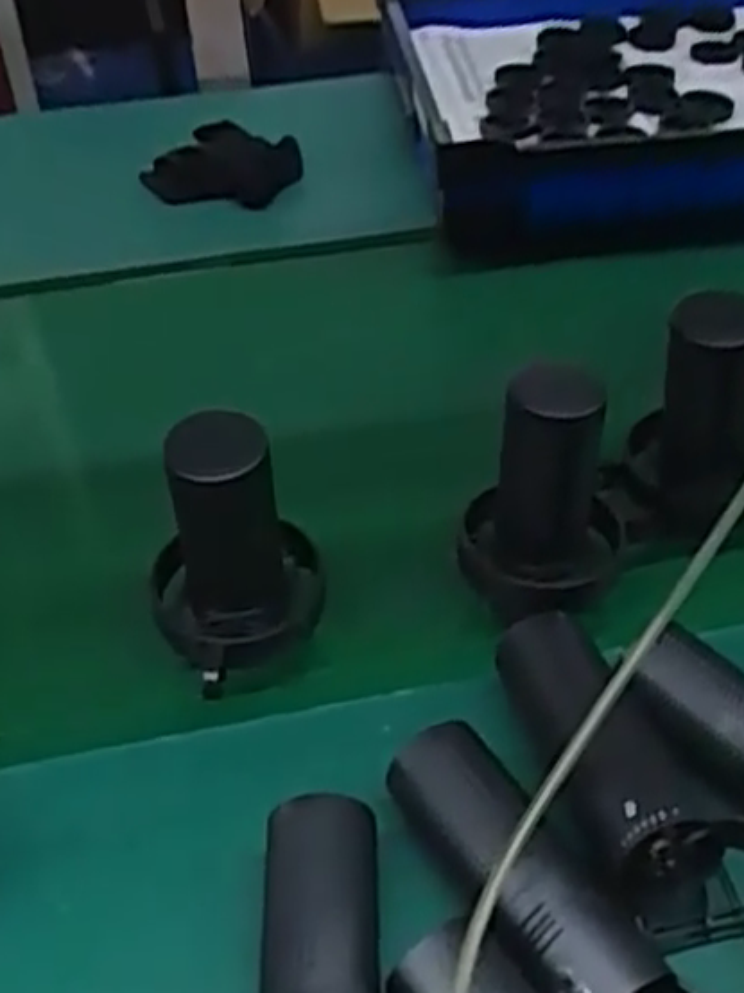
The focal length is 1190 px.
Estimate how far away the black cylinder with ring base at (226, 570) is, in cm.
66.2
